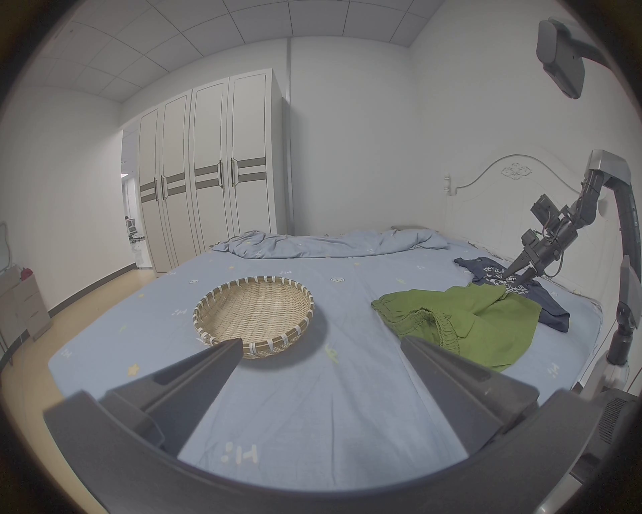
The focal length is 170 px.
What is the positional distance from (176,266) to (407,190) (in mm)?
2683

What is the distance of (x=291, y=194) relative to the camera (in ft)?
5.883

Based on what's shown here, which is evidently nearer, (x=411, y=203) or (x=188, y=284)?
(x=188, y=284)

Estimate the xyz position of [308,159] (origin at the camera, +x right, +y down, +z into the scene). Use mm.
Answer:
(-139, -1027, 1680)

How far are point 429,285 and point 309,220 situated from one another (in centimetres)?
151.7

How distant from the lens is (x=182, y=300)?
49.3cm

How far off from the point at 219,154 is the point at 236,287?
1.333 m

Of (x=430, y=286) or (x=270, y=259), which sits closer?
(x=430, y=286)

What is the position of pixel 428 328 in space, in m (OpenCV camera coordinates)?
(0.215, 0.144, 0.298)

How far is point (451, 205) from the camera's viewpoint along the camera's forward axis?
1267mm

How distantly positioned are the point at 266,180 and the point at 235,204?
0.329 metres

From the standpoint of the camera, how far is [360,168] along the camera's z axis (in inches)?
67.61

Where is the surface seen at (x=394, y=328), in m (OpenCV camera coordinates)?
(0.155, 0.151, 0.334)

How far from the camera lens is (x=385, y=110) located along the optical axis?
1.482 m

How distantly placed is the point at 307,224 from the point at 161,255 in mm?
1675

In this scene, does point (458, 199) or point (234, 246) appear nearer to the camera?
point (234, 246)

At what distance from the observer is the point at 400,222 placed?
1.913 m

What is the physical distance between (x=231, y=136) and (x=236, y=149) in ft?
0.439

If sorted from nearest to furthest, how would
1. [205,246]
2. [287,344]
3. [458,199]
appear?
[287,344]
[458,199]
[205,246]

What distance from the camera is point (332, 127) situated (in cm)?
157.0

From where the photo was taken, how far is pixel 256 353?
25.5 centimetres

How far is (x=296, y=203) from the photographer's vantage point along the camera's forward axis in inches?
71.98

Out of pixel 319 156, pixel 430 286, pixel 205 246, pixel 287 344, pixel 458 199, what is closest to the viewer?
pixel 287 344
